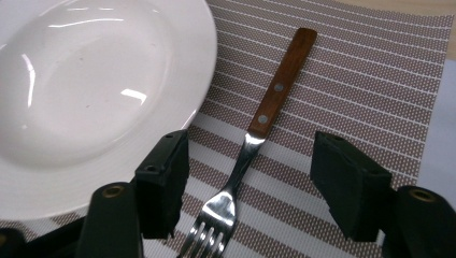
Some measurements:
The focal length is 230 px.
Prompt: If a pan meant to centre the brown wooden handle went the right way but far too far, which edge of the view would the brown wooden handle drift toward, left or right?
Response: left

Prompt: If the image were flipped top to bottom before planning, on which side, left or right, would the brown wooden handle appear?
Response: right

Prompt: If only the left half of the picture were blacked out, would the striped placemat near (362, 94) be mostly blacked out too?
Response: no

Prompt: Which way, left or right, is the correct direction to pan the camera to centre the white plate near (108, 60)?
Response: left

